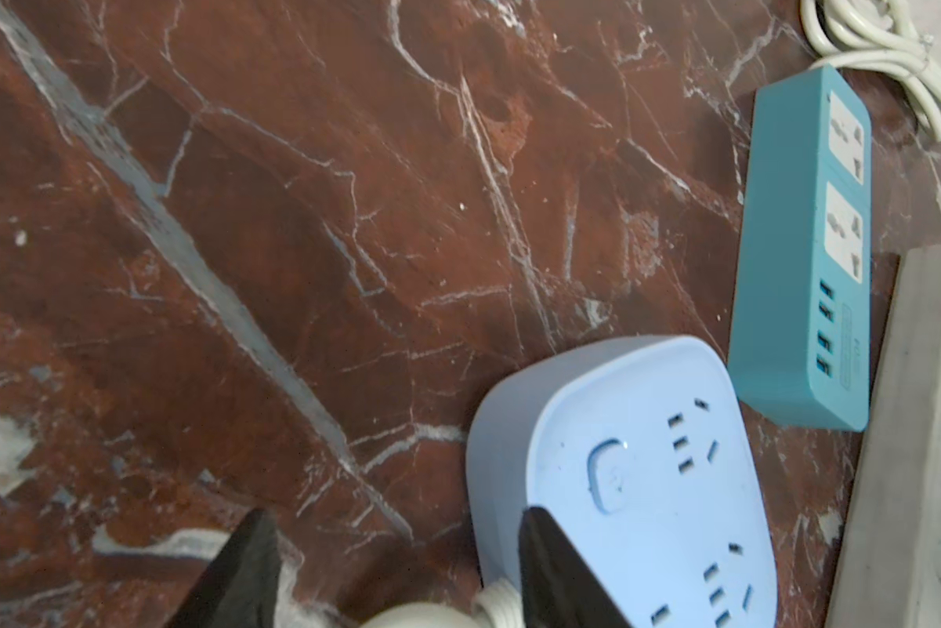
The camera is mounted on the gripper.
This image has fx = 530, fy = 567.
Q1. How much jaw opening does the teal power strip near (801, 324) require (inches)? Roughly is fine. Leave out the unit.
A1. 2

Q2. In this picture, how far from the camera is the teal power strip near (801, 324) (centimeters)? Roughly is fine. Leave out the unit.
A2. 21

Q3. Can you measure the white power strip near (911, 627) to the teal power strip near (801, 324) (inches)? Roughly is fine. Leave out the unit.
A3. 5

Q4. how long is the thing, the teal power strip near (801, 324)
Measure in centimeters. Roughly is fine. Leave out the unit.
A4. 16

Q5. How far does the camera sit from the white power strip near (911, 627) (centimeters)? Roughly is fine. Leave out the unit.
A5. 21

